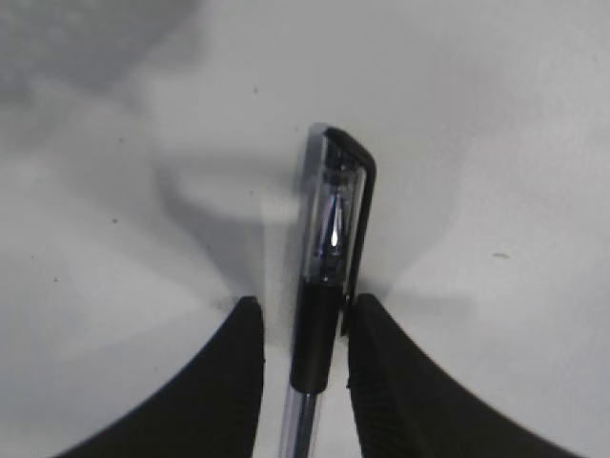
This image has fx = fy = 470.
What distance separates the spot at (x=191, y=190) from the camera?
Approximately 11.7 cm.
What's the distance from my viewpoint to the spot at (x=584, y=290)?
Approximately 11.7 cm.
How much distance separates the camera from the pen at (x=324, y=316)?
Approximately 11.7 cm.
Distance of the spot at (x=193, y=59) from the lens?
Approximately 10.8 cm.
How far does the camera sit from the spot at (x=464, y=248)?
Approximately 11.6 cm.
